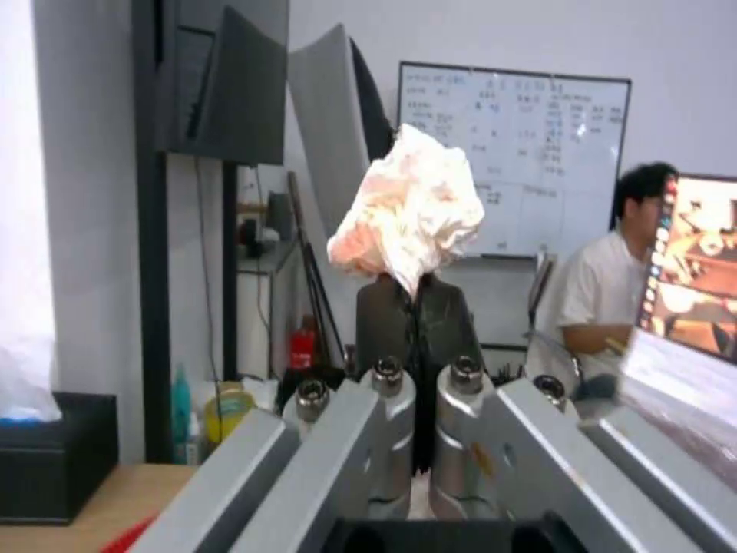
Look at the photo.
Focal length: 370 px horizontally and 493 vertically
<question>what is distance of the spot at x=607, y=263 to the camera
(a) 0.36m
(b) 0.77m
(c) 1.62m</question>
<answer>c</answer>
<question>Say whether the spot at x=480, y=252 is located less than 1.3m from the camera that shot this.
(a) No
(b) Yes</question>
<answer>a</answer>
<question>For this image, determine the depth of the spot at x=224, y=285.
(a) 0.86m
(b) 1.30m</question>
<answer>b</answer>
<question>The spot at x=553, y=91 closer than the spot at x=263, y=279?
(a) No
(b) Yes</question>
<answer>a</answer>
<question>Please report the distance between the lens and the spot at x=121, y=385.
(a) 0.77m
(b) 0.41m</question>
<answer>a</answer>
